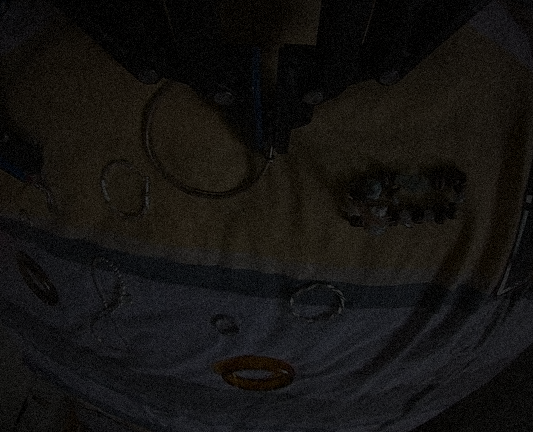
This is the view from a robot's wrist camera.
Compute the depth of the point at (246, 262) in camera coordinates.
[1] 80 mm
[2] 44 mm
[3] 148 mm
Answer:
[3] 148 mm
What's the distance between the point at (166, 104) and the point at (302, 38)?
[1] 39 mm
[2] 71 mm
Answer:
[2] 71 mm
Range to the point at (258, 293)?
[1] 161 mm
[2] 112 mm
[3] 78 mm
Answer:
[1] 161 mm
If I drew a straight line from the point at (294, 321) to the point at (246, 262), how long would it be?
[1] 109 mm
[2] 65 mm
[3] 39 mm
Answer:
[2] 65 mm
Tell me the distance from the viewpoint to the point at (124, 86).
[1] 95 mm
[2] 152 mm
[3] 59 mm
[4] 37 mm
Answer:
[1] 95 mm
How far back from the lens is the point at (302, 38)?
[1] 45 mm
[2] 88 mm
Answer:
[2] 88 mm
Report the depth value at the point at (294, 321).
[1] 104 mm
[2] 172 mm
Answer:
[2] 172 mm
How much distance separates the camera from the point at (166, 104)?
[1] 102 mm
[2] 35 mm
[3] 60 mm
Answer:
[1] 102 mm
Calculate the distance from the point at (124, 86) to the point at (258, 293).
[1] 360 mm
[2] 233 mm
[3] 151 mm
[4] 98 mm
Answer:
[3] 151 mm
